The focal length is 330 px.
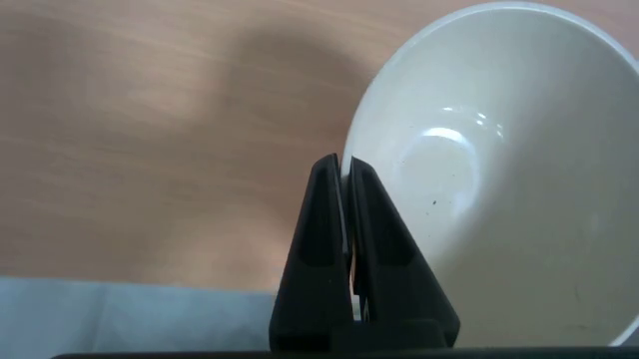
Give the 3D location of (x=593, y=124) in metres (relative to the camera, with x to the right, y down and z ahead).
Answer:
(0.127, -0.027, 0.149)

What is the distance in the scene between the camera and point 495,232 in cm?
17.3

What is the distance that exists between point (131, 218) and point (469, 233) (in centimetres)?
16.9

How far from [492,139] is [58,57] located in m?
0.222

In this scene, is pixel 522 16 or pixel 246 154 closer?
pixel 522 16

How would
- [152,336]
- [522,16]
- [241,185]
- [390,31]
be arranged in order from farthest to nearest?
[152,336] → [390,31] → [241,185] → [522,16]

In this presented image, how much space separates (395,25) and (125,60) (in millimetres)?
196

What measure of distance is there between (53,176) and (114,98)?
46 millimetres

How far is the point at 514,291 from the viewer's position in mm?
157

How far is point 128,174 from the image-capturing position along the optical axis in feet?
0.483

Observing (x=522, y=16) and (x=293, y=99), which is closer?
(x=522, y=16)

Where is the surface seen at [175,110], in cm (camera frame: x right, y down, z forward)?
(-7.4, -3.7, 16.7)

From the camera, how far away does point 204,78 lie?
18.0 cm

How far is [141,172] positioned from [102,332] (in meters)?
0.821

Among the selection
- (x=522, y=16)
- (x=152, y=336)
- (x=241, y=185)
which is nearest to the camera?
(x=522, y=16)

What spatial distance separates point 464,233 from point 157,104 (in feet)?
0.572

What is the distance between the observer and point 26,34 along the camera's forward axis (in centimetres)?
15.4

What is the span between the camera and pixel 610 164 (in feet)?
0.486

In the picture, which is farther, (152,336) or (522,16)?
(152,336)

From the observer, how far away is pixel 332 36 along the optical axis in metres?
0.229

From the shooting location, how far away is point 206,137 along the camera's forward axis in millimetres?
167

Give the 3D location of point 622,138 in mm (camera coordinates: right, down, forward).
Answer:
(134, -20, 142)

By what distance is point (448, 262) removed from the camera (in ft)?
0.559
